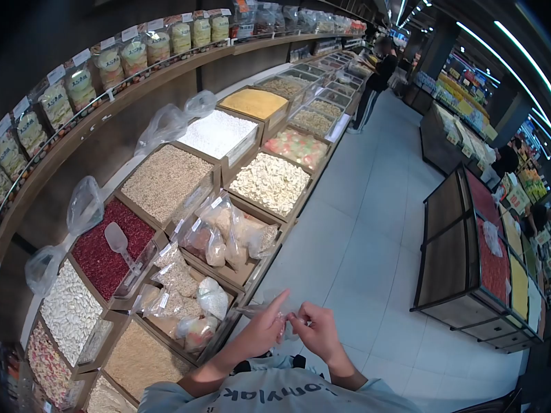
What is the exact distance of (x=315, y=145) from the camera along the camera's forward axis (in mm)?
1271

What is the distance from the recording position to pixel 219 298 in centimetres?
69.8

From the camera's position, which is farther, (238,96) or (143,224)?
(238,96)

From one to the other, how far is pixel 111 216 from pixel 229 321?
2.082ft

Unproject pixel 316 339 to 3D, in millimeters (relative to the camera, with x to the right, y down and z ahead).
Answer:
(72, 232, 313)

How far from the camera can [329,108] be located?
164.9cm

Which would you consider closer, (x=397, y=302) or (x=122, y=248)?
(x=122, y=248)

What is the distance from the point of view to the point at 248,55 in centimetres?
136.2

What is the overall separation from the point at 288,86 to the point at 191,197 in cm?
113.9

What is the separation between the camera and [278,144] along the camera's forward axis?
119.6cm

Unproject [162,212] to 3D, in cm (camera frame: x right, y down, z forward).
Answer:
(-40.0, 1.6, 67.2)

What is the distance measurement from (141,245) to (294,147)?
3.149 ft

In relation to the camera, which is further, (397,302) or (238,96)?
(397,302)

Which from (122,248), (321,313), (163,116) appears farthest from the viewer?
(163,116)

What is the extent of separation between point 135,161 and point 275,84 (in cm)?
112.3

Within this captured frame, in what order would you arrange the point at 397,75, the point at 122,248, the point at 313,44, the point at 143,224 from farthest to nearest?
the point at 397,75, the point at 313,44, the point at 143,224, the point at 122,248

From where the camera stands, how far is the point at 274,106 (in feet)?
3.578

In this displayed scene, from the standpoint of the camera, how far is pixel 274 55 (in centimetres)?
160.6

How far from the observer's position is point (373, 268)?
185.8 cm

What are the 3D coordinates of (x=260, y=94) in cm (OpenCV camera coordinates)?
(-9.0, -69.0, 116.0)

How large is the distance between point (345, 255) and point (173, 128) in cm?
172.8

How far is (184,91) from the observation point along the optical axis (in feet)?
3.102

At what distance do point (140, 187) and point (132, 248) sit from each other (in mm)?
248
